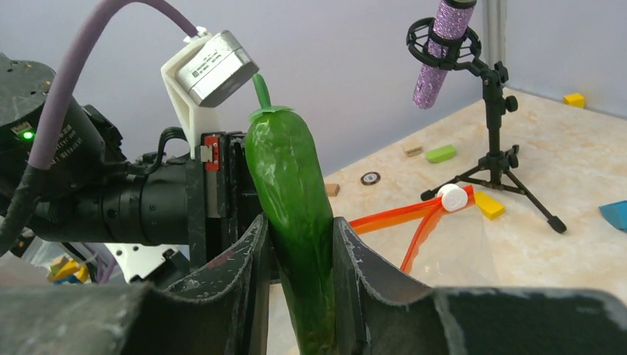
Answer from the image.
distance from camera to the point at (228,17) (centimeters)? 56.1
How much larger is the depth of the point at (568,66) than that of the point at (103,222) (centimeters)? 42.0
I need to know which is nearer the camera, the point at (516,253) or the point at (359,181). point at (516,253)
Not the pixel distance, the real one: how far is the point at (359,181) from the point at (568,66) (centimeters)? 46.6
camera to the point at (554,68) distance pls
Use centimeters. 64.7
